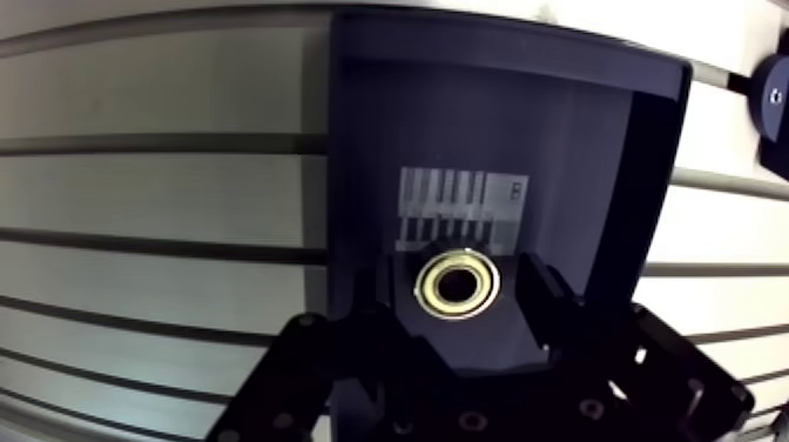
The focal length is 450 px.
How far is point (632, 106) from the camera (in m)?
0.154
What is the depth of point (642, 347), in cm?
11.5
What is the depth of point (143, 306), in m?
0.206
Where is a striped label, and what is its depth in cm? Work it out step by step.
Location: (458, 202)
Endpoints: (399, 209), (522, 214)
Size in the image = √((522 − 399)² + (214 − 209)²) = 123 px
Actual size ≈ 5.0 cm
Depth = focal length × actual size / size in the image = 450 × 5.0 / 123 = 18.3 cm
